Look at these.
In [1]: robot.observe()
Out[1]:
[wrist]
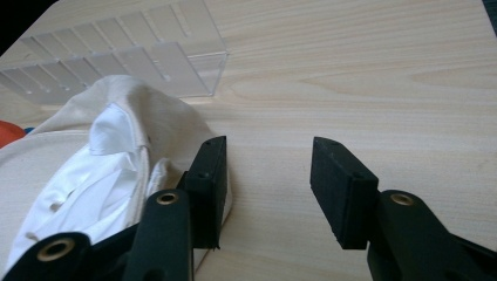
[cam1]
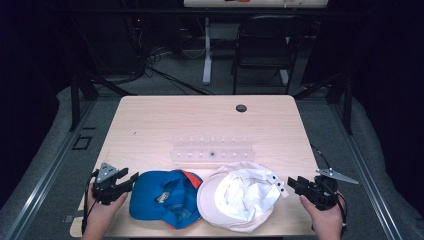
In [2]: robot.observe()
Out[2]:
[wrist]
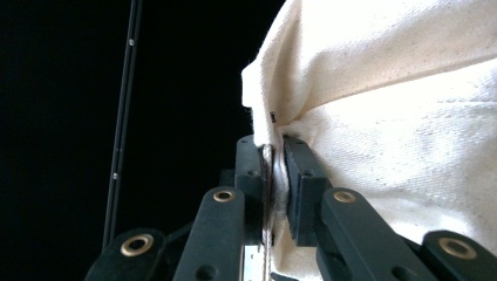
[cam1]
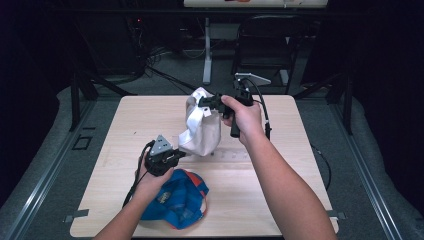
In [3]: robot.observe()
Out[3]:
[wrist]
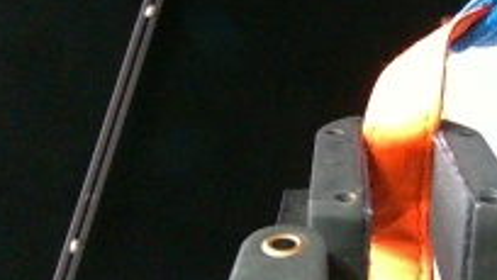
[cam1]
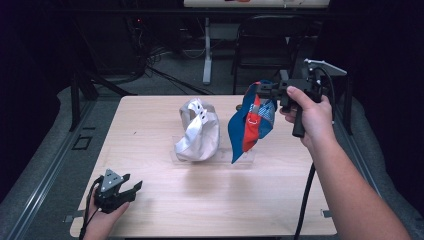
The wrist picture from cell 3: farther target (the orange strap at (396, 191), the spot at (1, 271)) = spot at (1, 271)
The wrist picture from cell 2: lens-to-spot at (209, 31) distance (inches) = 43.9
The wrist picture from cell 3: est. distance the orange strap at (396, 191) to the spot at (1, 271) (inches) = 49.1
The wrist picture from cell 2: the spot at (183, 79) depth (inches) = 43.5
